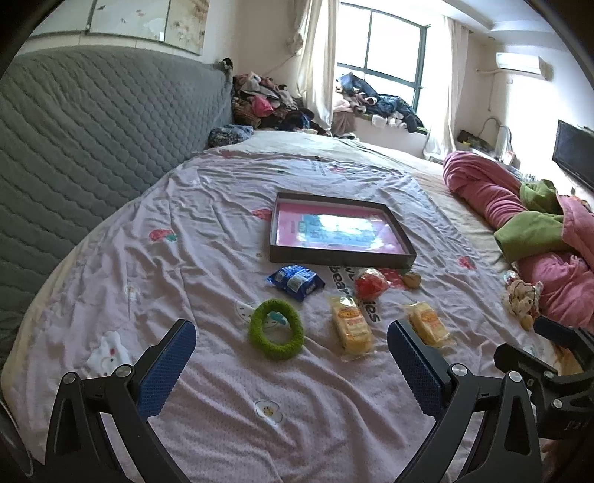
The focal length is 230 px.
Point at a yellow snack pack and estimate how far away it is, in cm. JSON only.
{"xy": [353, 329], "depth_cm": 27.9}
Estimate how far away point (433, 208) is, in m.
0.70
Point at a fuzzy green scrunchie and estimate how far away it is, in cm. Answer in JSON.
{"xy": [273, 351], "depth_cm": 26.0}
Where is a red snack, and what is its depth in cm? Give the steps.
Location: (372, 284)
Opposite edges: (356, 294), (381, 273)
Span in pixels = sqrt((381 - 356)^2 + (294 - 273)^2) = 33 px
Actual span: about 5.2 cm
Depth = focal length * actual span / span in pixels = 230 * 5.2 / 33 = 36.2 cm
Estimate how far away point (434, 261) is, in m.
0.47
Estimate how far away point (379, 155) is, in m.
1.30
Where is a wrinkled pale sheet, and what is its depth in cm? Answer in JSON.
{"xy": [345, 421], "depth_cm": 19.8}
